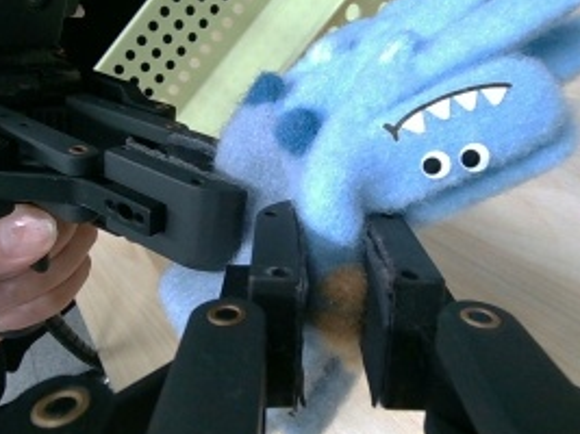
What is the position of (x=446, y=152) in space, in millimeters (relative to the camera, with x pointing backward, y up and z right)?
(-88, 12, 29)

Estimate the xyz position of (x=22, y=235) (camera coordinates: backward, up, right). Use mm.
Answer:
(-145, -6, -84)

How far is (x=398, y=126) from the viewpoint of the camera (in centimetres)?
9.0

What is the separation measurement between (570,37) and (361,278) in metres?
0.061

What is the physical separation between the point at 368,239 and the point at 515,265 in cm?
14.8

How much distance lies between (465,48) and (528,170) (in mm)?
25

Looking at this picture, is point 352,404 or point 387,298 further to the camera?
point 352,404

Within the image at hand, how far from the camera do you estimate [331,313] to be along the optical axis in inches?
3.56

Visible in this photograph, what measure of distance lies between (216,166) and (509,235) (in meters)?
0.153

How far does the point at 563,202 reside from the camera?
210mm

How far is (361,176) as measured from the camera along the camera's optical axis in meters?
0.093

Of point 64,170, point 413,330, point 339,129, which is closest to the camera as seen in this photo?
point 413,330

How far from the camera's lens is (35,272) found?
0.190 m

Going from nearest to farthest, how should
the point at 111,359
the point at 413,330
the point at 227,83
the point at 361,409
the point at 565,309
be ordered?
1. the point at 413,330
2. the point at 565,309
3. the point at 361,409
4. the point at 111,359
5. the point at 227,83

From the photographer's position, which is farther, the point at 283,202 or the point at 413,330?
the point at 283,202

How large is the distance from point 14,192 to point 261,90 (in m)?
0.071

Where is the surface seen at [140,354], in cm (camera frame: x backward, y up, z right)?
(-33.2, -9.7, -10.6)

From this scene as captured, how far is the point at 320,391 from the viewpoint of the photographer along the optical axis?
9.4cm

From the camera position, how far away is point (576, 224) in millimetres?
203

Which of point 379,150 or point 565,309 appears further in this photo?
point 565,309

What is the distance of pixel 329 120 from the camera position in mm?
100

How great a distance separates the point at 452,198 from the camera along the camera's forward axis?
0.093 metres

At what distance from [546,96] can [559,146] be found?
0.010 metres
